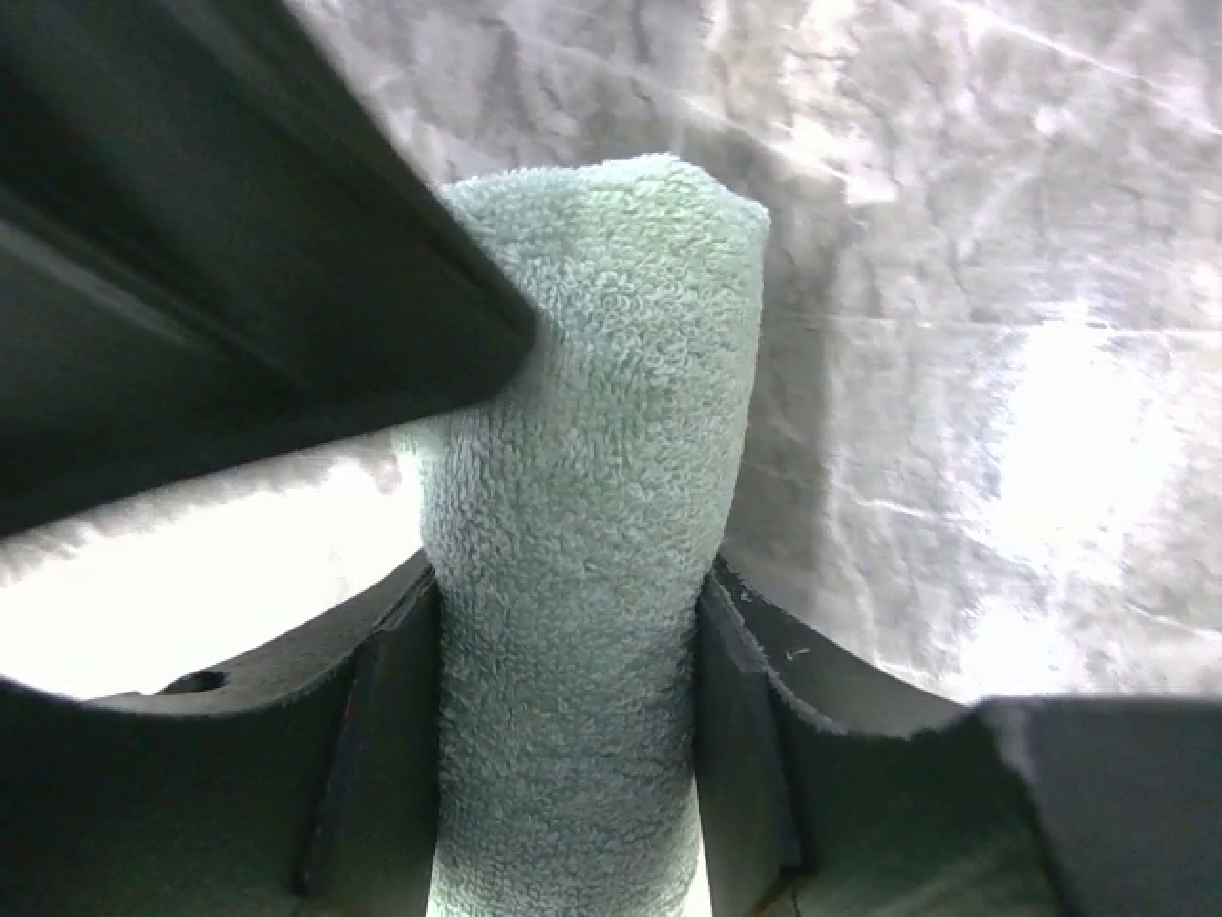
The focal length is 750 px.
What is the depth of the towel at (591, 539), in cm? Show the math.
Actual size ≈ 4.5 cm
Endpoints: (422, 520), (712, 554)
Apparent size = sqrt((712 - 422)^2 + (554 - 520)^2) = 292 px
Depth = focal length * actual size / apparent size = 750 * 4.5 / 292 = 11.6 cm
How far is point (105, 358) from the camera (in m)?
0.06
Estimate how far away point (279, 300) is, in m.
0.07
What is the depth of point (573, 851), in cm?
11.7
